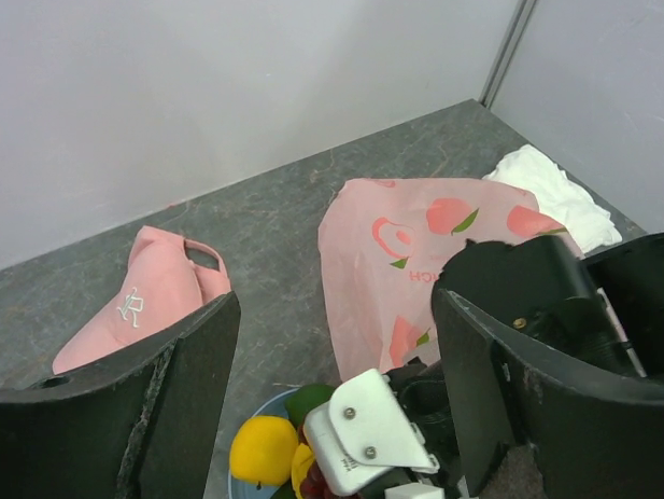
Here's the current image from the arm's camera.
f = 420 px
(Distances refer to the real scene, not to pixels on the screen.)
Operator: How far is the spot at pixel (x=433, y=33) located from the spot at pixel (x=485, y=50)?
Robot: 19.4 cm
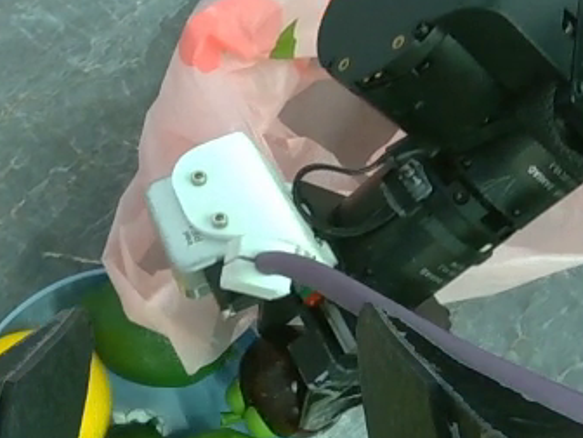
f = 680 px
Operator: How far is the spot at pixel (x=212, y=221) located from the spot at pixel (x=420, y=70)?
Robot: 8.2 cm
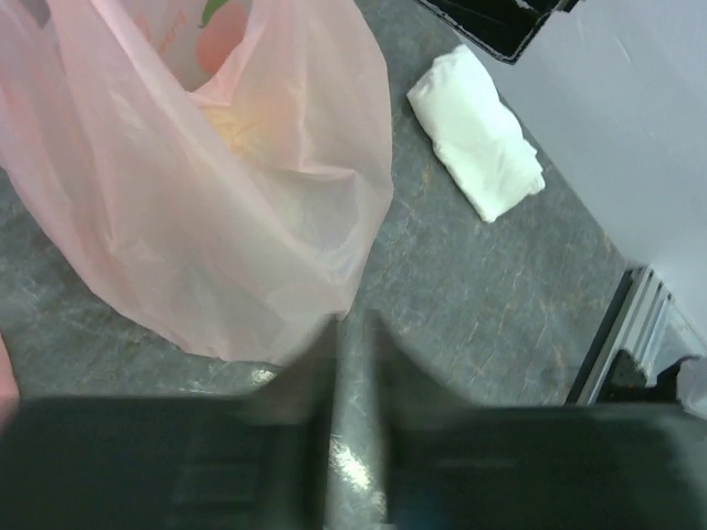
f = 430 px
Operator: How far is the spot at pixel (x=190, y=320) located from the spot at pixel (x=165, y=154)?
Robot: 14.7 cm
